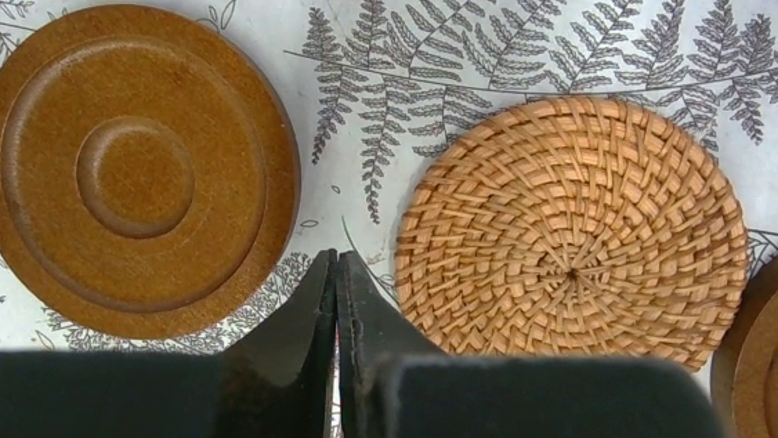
How far does the camera sit from the brown coaster at 137,166?

About 7.0in

How broad is the brown coaster at 137,166?

About 4.2in

